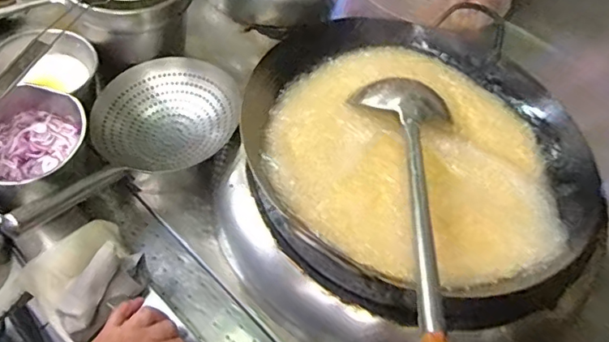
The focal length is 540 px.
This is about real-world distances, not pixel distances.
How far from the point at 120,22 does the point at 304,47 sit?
0.299 meters

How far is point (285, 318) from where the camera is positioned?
806 millimetres

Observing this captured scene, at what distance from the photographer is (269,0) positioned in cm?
111.6

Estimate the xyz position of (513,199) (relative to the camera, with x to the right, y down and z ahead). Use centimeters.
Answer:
(25.0, 3.2, 74.1)

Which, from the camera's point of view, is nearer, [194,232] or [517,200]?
[517,200]

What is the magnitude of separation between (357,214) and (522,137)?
30.2 cm

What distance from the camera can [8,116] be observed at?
2.496 feet

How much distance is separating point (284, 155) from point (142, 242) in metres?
0.253

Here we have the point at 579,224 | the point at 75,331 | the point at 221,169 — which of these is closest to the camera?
the point at 75,331

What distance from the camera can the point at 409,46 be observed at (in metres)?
0.889

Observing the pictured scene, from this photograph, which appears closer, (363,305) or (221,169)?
(363,305)

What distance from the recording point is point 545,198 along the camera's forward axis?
0.756 meters

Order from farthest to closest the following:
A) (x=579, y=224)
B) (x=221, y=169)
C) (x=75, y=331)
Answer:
1. (x=221, y=169)
2. (x=579, y=224)
3. (x=75, y=331)

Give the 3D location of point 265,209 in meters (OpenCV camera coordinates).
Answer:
(-0.057, 0.051, 0.748)

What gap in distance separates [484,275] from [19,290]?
1.920ft

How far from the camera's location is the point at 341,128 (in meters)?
0.770

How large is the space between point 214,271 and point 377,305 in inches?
9.44

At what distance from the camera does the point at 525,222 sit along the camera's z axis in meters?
0.715

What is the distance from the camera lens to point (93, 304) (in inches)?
24.30

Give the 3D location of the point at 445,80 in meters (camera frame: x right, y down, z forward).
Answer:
(0.203, -0.138, 0.859)

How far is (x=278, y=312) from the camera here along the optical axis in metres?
0.808

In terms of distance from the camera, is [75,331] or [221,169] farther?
[221,169]

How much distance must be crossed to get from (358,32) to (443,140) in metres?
0.214
